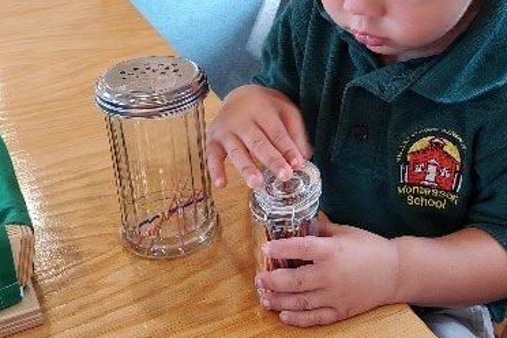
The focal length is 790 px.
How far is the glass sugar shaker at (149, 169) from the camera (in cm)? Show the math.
Edge pixels: (142, 56), (182, 256)
Actual span: about 15.7 cm
Span in the image = sqrt((182 - 142)^2 + (256 - 56)^2) = 204 px
Distance from the camera = focal length * actual span / span in the image = 790 * 15.7 / 204 = 60.8 cm
